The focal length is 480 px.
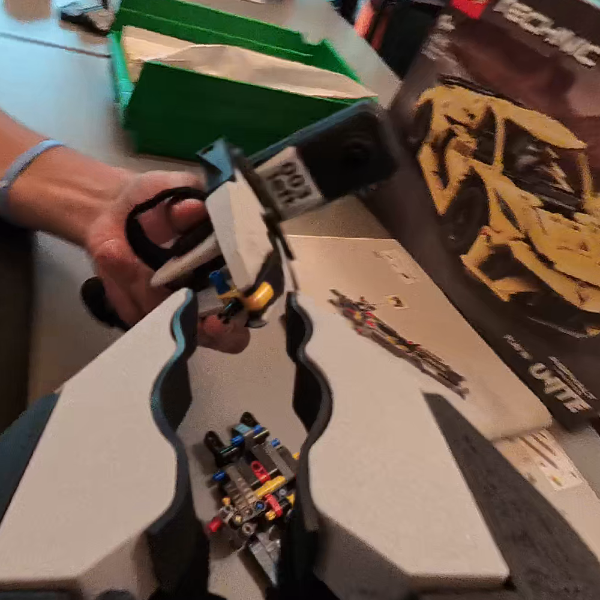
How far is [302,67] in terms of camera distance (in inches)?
21.63

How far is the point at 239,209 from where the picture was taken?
201 millimetres

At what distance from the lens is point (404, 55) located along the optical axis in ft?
4.410

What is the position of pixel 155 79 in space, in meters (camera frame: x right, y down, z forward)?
(-0.146, -0.213, 0.485)

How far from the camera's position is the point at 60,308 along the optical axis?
35.1 centimetres

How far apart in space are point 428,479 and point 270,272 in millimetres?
124

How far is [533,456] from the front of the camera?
420 mm

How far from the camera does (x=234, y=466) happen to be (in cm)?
30.4

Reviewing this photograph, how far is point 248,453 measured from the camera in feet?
1.034

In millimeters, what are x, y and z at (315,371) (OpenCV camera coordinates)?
(2, 15, 100)

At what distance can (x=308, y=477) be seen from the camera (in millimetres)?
75

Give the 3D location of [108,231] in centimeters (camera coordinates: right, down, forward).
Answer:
(-11.8, -4.0, 28.6)

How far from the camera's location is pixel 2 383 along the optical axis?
27.2 cm
